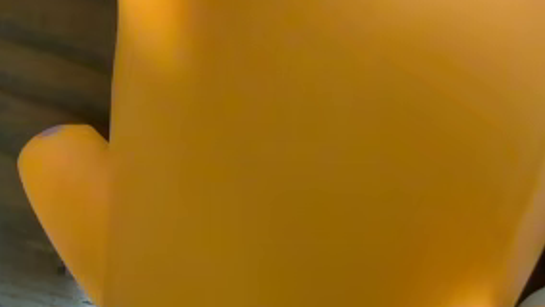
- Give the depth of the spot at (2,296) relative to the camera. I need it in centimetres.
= 12.6
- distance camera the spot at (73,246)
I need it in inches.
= 3.9
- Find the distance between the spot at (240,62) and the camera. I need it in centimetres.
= 7.3
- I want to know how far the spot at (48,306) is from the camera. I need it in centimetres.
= 12.7
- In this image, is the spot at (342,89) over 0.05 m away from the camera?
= Yes.
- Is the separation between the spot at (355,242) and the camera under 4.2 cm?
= No.
